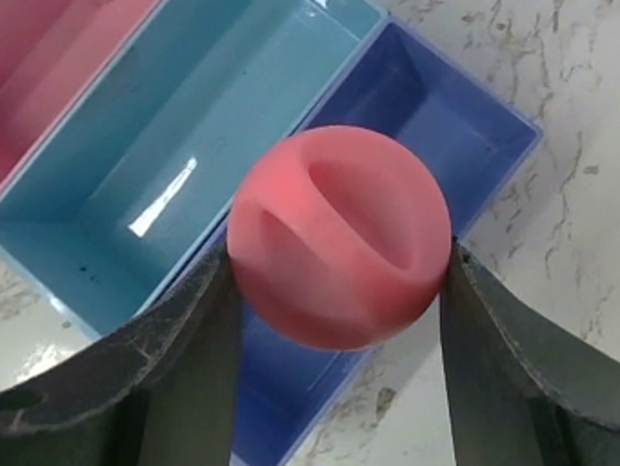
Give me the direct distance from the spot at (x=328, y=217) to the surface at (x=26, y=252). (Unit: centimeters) 20.2
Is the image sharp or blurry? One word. Blurry
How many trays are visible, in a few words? Three trays
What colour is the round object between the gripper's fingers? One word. Pink
